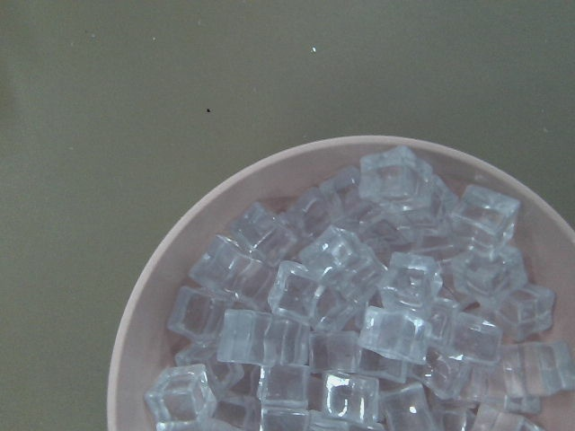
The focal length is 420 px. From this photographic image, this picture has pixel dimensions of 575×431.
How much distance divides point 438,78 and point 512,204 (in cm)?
13.8

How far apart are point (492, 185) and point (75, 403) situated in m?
0.254

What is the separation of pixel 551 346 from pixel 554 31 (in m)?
0.214

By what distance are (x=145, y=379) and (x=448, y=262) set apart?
141 mm

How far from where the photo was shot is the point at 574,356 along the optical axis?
0.177 m

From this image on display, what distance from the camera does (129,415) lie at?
0.162m

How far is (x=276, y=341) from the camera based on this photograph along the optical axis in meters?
0.195

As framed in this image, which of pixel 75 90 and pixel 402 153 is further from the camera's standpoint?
pixel 75 90

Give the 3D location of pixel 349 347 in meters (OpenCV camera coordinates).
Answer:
(0.030, 0.064, 0.205)

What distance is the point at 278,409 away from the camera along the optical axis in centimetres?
19.6

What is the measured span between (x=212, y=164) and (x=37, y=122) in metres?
0.119

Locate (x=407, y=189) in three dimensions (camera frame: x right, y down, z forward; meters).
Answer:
(0.047, -0.011, 0.166)

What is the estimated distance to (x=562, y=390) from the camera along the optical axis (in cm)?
17.5

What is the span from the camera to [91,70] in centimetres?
27.6

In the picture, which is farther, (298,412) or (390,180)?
(298,412)

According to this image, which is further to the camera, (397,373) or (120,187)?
(120,187)

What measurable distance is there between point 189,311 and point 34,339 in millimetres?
130

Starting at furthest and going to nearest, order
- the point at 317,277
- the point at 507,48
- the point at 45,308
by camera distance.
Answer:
the point at 507,48, the point at 45,308, the point at 317,277

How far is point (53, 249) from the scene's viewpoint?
260 mm

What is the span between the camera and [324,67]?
274 millimetres

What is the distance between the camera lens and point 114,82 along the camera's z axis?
0.275 m

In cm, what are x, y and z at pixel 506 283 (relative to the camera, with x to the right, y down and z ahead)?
(9.3, 2.8, 17.9)

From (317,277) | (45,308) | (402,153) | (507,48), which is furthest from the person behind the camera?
(507,48)
